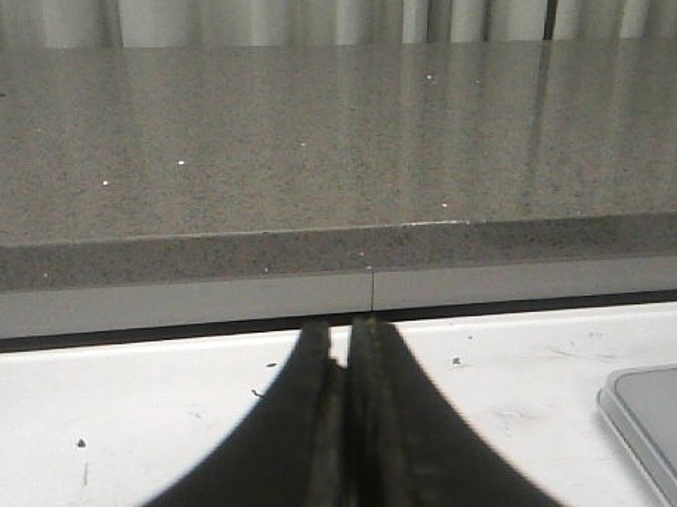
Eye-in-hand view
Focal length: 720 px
hey which is further back, the surface at (260, 237) or the surface at (284, 46)
=> Of the surface at (260, 237) and the surface at (284, 46), the camera is farther from the surface at (284, 46).
What is the depth value of the surface at (144, 166)?
=> Judging by eye, the surface at (144, 166) is 68.8 cm from the camera.
The surface at (435, 327): less than 100 cm from camera? True or false?
=> true
From this vantage point, how far off is the surface at (487, 390)?
=> Judging by eye, the surface at (487, 390) is 55.1 cm from the camera.
What's the depth to the surface at (48, 210)?
=> The range from the camera to the surface at (48, 210) is 60.6 cm.
In this photo, does the surface at (22, 40) lie less than 200 cm from the point the shot was taken from? True or false?
=> true
